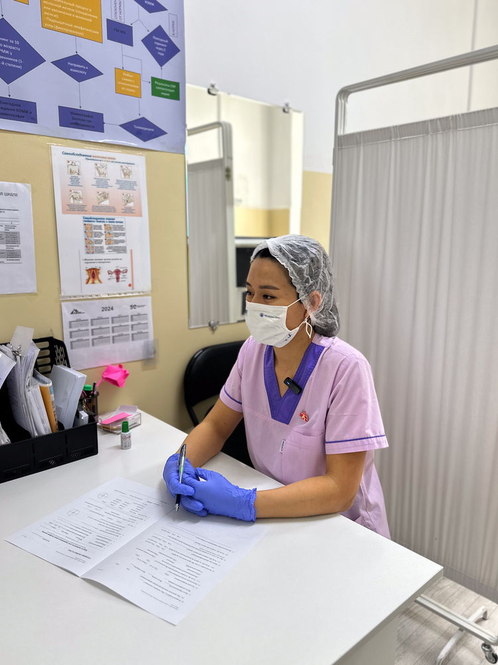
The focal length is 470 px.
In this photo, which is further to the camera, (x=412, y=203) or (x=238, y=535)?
(x=412, y=203)

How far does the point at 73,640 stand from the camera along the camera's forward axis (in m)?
0.76

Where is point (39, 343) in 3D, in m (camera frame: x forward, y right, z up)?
(1.60, -0.71, -0.04)

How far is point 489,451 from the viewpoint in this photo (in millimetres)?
1515

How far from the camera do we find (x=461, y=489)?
161 cm

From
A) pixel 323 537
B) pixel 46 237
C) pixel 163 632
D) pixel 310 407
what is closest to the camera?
pixel 163 632

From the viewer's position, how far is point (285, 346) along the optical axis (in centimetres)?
135

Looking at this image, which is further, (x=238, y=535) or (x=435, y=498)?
(x=435, y=498)

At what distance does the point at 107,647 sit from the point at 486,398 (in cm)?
127

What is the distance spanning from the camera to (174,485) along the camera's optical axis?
1.12m

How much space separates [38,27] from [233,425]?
136 centimetres

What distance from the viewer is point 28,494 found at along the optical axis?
3.94ft

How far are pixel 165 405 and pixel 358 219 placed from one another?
1075 mm

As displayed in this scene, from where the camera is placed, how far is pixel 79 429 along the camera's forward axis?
1.38 meters

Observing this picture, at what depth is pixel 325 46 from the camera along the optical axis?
231 centimetres

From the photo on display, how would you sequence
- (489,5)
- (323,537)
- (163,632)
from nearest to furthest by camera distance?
(163,632)
(323,537)
(489,5)

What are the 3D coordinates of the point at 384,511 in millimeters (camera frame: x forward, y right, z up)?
(1383, 396, -525)

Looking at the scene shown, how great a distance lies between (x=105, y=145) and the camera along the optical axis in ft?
5.41

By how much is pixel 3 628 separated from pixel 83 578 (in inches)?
5.9

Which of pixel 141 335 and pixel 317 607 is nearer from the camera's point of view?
pixel 317 607

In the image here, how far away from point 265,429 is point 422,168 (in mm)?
1002

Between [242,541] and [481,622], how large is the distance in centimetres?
132

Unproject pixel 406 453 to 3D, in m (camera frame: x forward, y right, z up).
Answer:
(1.76, 0.59, -0.45)
